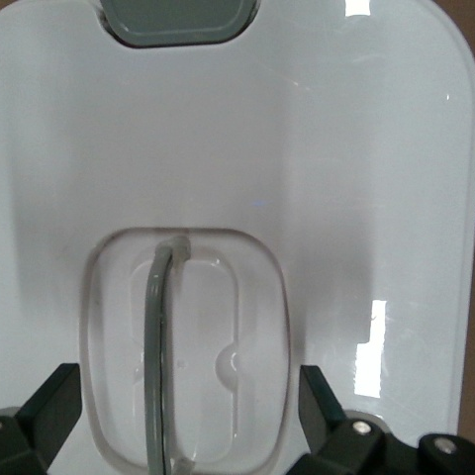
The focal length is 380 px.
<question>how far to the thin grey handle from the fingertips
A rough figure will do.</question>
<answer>59 mm</answer>
